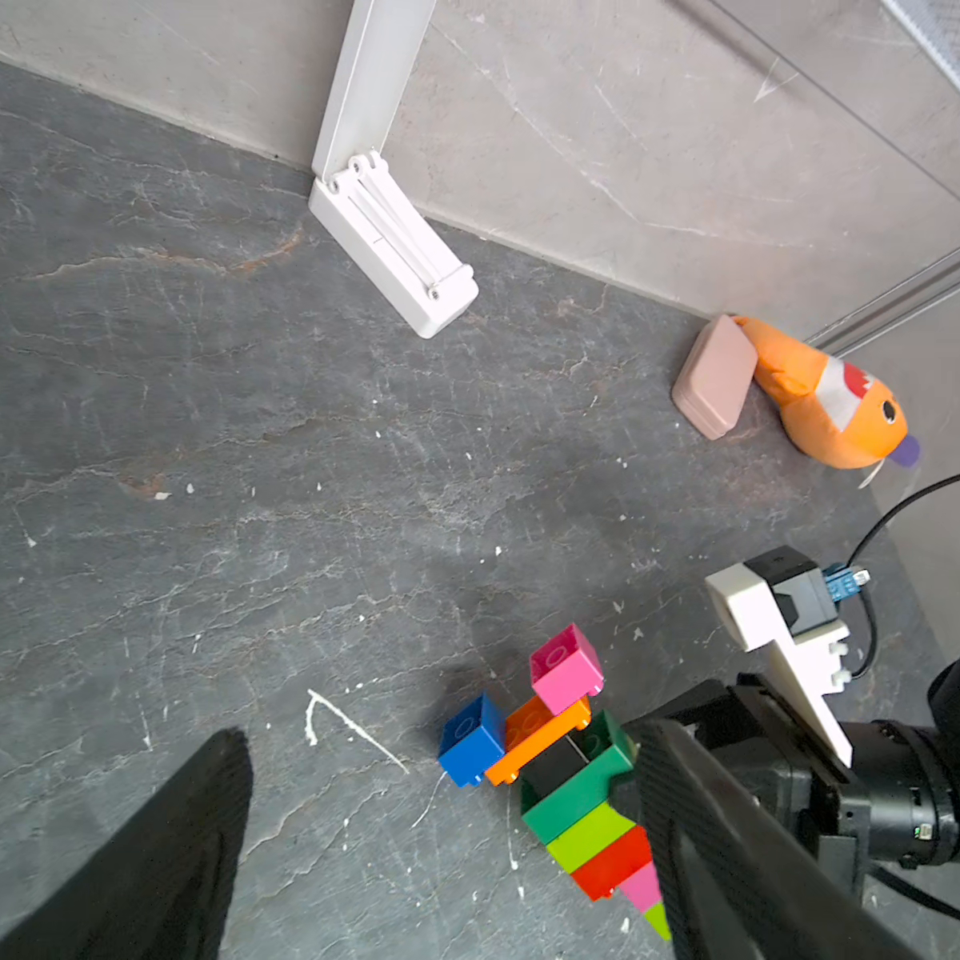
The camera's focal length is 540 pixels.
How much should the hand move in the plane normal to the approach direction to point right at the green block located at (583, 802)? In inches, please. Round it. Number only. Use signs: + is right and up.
[3, -7]

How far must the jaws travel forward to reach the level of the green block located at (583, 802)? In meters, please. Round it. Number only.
0.11

